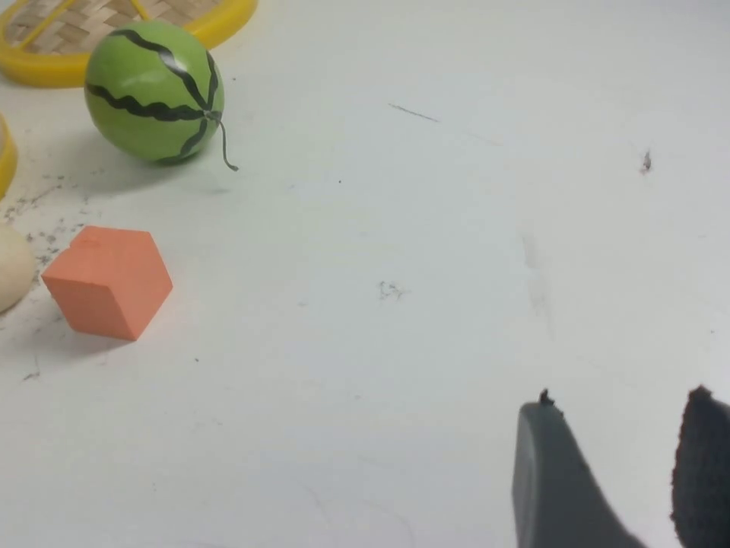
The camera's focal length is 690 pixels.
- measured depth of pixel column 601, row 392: 26 centimeters
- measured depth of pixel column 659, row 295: 30 centimeters
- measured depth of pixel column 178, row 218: 38 centimeters
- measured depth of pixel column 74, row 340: 32 centimeters
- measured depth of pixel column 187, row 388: 29 centimeters
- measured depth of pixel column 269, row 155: 41 centimeters
